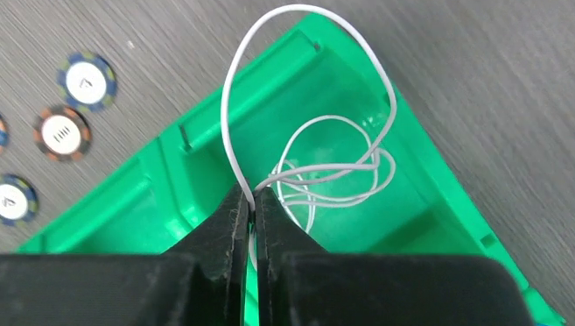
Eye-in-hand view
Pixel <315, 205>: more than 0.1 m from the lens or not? yes
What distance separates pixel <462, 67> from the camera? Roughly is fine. I'd estimate 0.26 m.
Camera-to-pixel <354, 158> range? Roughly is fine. About 0.27 m.
